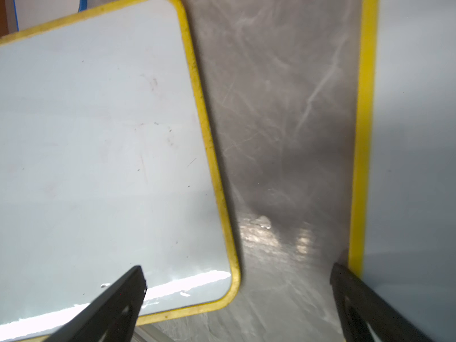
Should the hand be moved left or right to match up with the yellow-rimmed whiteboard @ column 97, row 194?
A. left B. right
A
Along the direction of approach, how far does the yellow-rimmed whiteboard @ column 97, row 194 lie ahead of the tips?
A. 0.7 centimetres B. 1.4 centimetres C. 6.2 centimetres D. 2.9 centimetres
C
